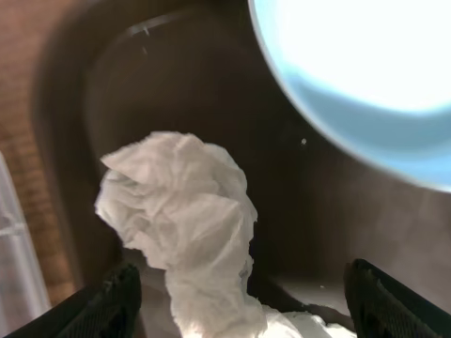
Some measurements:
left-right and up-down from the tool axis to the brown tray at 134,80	4.5cm left, 4.9cm up
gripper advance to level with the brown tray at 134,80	6.5cm
